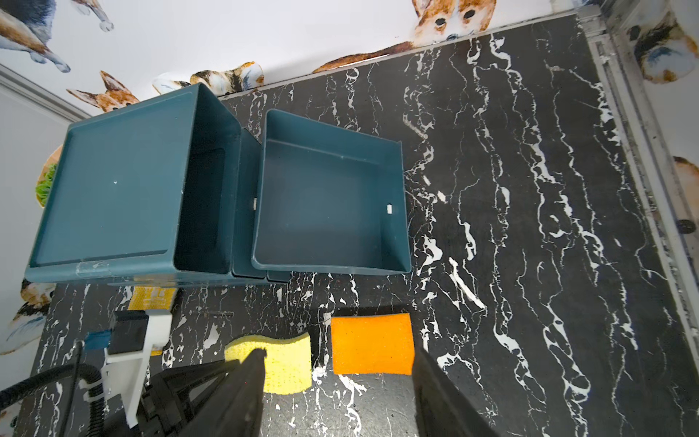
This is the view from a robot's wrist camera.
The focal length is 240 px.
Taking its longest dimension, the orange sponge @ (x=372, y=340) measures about 11.4 cm.
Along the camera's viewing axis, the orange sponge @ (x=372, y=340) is 34.1 cm out.
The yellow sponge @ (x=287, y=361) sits 33.3 cm from the camera.
